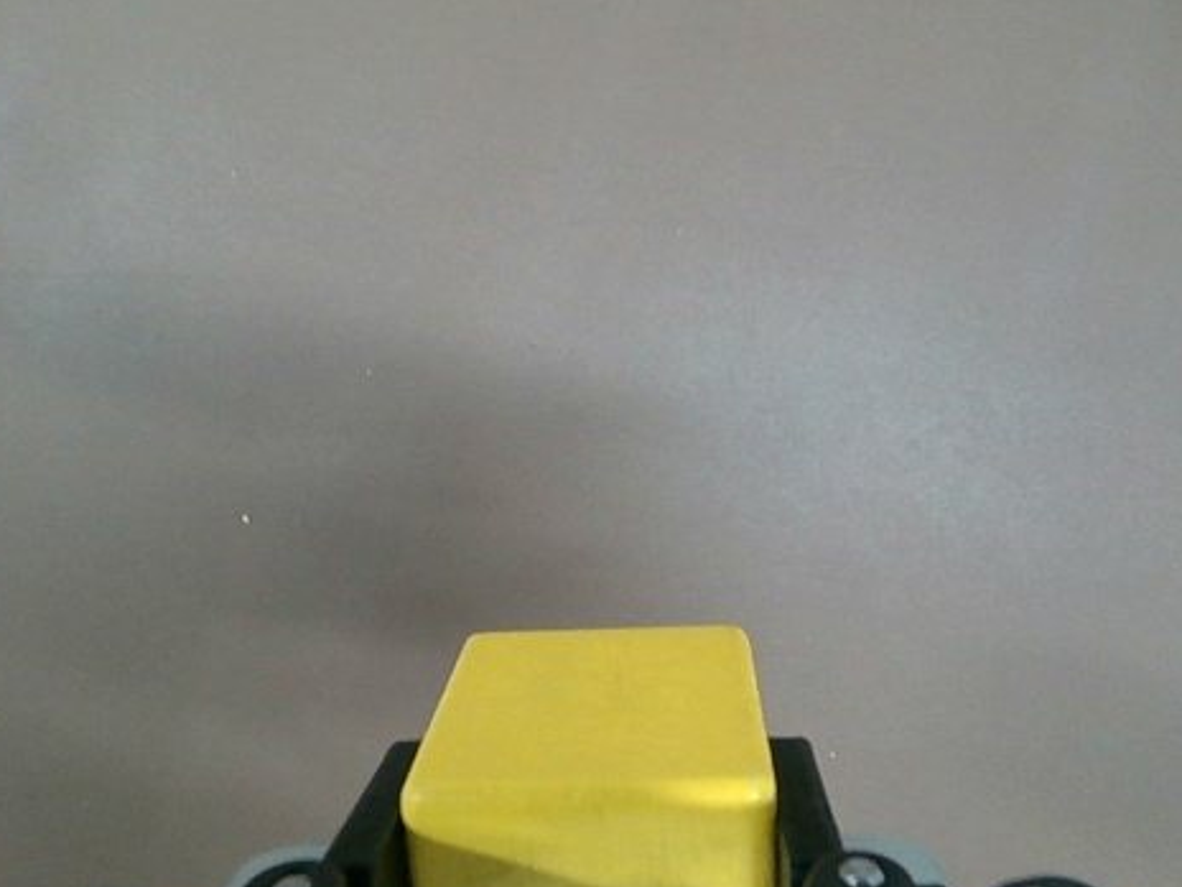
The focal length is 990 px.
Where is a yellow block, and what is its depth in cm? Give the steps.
Location: (589, 788)
Opposite edges: (411, 832), (773, 832)
Size in pixels = 773 - 411 = 362 px
True size ≈ 4.7 cm
Distance from the camera = focal length * true size / size in pixels = 990 * 4.7 / 362 = 12.9 cm
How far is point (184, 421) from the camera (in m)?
0.39
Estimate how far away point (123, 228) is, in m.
0.39
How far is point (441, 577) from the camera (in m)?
0.39
